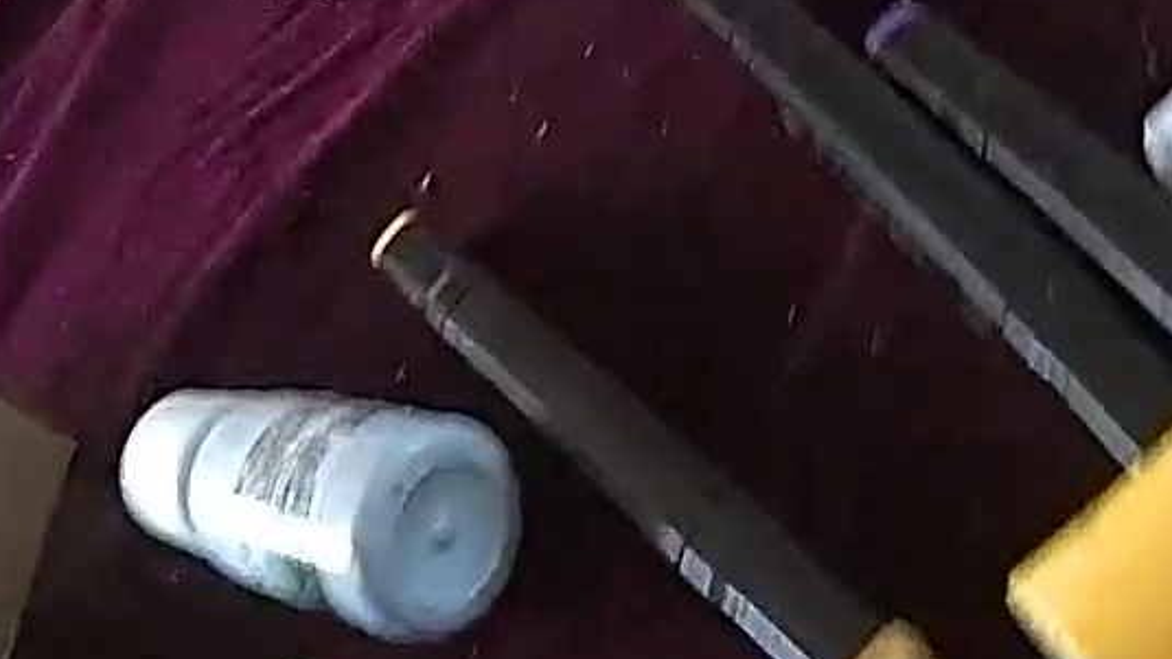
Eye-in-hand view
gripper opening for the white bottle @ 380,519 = 3 centimeters
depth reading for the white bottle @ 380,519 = 19 centimeters
